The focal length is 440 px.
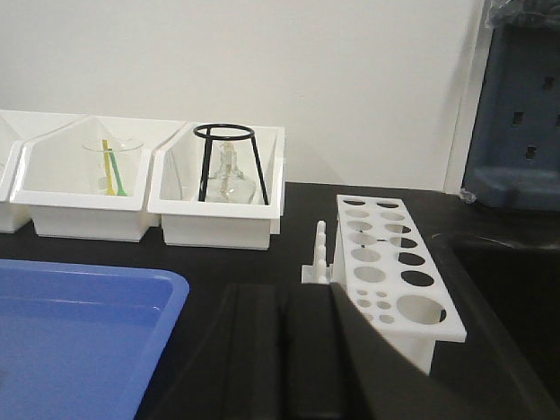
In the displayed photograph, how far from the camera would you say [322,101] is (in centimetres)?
75.6

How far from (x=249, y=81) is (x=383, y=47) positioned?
0.748ft

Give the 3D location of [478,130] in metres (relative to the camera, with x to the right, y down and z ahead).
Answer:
(0.330, -0.132, 0.739)

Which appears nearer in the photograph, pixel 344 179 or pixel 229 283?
pixel 229 283

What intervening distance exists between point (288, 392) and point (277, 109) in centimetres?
71.7

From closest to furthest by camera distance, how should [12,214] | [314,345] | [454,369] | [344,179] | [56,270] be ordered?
[314,345] < [454,369] < [56,270] < [12,214] < [344,179]

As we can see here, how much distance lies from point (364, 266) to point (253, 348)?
26.0cm

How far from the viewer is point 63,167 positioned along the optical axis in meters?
0.609

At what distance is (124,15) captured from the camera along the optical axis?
714 mm

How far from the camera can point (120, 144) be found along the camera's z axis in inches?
28.29

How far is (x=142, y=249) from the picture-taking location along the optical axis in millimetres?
543

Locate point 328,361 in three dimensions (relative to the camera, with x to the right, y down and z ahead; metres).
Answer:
(0.009, 0.029, 0.086)

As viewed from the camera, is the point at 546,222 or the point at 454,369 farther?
the point at 546,222

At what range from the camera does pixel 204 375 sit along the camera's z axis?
3.14 inches

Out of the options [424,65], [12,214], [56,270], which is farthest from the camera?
[424,65]

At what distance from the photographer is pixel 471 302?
0.476 m

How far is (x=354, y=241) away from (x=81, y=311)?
0.858 ft

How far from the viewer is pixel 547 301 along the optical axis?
62.7cm

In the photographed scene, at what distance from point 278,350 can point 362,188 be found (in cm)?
73.3

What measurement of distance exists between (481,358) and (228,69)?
56.8 cm

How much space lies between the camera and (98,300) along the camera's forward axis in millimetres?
430

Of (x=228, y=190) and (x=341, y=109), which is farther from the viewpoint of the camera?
(x=341, y=109)

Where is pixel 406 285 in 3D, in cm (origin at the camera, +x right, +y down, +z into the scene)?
(8.9, 5.4, 31.5)
